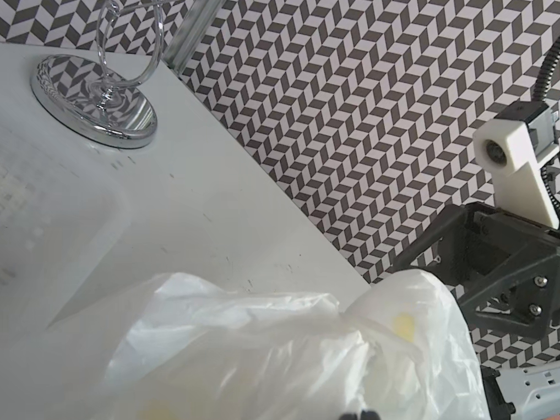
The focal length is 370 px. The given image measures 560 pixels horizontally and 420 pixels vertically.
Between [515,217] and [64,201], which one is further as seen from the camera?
[64,201]

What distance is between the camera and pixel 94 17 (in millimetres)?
610

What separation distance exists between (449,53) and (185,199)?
485mm

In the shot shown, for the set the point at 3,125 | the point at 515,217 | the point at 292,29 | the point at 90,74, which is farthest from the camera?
the point at 292,29

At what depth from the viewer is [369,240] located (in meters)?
0.751

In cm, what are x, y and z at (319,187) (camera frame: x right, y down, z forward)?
(8.8, -4.2, 75.8)

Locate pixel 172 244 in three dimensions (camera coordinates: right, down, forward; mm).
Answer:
(-128, 41, 482)

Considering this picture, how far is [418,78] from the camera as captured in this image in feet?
2.049

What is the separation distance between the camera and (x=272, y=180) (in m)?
0.724

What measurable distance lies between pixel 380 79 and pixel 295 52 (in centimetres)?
16.9

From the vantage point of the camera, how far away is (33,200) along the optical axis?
34.4cm

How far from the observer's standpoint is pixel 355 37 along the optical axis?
64.6cm

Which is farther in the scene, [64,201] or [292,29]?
[292,29]

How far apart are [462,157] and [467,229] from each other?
42.0 cm

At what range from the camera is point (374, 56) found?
0.643m

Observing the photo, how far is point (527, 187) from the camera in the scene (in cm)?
23.4

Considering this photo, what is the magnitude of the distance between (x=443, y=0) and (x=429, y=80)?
0.392 ft

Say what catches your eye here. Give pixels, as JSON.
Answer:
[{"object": "chrome wire stand", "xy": [94, 102]}]
